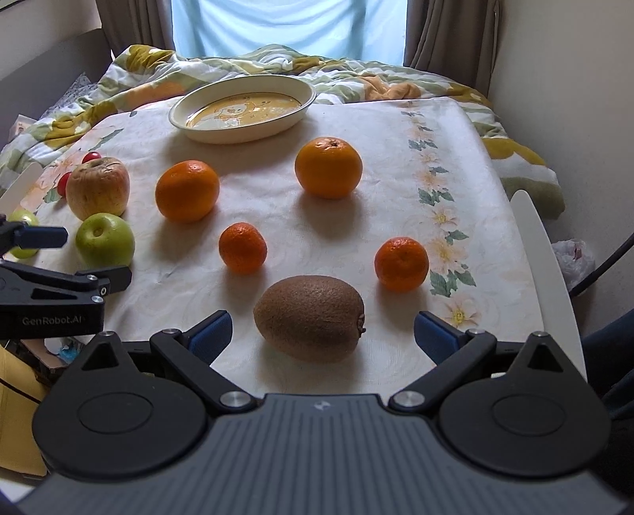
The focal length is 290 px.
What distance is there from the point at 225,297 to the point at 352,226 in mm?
111

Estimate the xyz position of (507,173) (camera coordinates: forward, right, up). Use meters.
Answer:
(0.468, 0.353, 0.134)

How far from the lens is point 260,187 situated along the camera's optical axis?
26.6cm

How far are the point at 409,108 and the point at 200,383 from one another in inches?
17.48

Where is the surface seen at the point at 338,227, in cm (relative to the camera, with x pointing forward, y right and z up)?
(23.3, 1.4, 1.3)

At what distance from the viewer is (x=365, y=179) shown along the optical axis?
0.275m

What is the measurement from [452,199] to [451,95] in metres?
0.884

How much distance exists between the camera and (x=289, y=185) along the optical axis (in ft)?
0.874

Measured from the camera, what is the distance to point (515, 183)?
458 millimetres

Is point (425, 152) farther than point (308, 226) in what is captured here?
Yes

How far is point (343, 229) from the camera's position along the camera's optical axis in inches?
9.13

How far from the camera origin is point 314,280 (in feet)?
0.528

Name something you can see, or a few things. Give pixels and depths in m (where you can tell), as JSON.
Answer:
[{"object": "brown kiwi", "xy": [309, 319], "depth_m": 0.143}, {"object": "wall", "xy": [575, 79]}]

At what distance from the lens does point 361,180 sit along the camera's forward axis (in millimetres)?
274

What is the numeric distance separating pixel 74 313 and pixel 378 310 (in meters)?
0.176

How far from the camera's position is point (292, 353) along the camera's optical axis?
15.1 centimetres

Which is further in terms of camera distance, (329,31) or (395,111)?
(329,31)

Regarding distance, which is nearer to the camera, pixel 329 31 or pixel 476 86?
pixel 476 86
